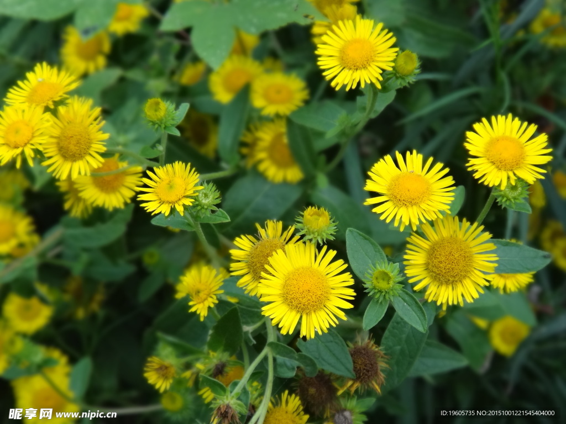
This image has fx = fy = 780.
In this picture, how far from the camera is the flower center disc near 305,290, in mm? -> 260 mm.
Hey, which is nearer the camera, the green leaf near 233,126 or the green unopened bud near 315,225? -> The green unopened bud is closer.
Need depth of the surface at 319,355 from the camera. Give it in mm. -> About 264 mm from the camera.
